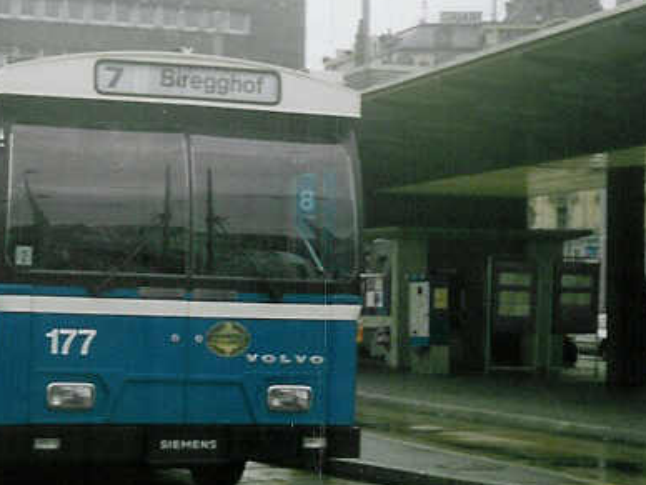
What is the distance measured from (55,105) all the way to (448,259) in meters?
23.0

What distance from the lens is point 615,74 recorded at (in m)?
19.3

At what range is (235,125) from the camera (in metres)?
10.3

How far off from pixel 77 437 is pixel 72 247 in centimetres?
124

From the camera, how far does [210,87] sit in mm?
10283

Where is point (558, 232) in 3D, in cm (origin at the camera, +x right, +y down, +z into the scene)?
(476, -20, 3155)

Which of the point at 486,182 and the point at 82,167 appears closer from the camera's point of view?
the point at 82,167

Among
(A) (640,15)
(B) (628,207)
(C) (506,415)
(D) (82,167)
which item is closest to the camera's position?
(D) (82,167)

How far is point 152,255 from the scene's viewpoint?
32.8 feet

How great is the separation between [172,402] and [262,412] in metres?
0.64

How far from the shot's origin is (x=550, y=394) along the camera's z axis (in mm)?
26043

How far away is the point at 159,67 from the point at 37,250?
1503 millimetres

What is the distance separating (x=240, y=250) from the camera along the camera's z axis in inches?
401

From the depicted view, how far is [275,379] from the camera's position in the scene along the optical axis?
1036 centimetres

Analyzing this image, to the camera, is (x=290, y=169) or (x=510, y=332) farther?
(x=510, y=332)

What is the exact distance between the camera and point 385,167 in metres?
30.3

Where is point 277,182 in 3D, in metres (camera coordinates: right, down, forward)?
(-0.31, -0.41, 10.33)

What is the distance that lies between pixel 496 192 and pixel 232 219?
966 inches

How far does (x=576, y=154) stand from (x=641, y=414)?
5.17m

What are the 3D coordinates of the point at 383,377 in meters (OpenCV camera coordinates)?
(1.17, 2.62, 29.86)

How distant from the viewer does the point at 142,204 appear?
9983mm

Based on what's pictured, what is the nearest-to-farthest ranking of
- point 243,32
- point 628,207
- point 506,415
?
point 506,415 → point 628,207 → point 243,32

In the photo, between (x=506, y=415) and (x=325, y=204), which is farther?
(x=506, y=415)
